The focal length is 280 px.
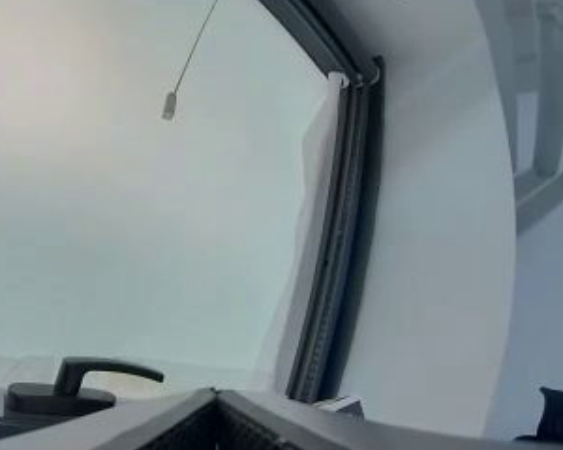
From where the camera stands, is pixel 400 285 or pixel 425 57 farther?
pixel 425 57

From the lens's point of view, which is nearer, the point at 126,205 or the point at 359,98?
the point at 126,205

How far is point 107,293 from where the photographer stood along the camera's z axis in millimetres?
275

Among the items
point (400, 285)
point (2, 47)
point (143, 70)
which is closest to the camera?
point (2, 47)

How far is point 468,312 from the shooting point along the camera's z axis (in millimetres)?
419

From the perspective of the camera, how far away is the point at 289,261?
524 millimetres

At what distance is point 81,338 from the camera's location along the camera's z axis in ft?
0.807

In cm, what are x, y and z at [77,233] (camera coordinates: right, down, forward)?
(-21.5, 0.6, 25.2)

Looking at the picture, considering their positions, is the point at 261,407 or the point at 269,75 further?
the point at 269,75

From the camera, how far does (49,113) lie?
228 mm

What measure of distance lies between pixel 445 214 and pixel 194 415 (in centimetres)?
53.4

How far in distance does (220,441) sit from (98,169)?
29.8 centimetres

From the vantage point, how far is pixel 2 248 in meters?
0.190

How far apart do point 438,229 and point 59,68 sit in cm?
60.8

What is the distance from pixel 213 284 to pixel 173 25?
388mm

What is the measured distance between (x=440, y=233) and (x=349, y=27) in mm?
460

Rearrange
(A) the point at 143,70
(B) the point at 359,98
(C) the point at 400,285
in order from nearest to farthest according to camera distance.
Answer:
1. (A) the point at 143,70
2. (C) the point at 400,285
3. (B) the point at 359,98

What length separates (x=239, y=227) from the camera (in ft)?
1.417

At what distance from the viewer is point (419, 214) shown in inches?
20.73

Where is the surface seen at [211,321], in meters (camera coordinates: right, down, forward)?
(-0.099, 0.141, 0.387)

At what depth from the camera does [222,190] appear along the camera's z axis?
0.409 m

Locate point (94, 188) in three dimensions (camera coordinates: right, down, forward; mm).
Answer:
(-203, -44, 268)

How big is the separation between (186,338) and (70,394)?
0.170 m
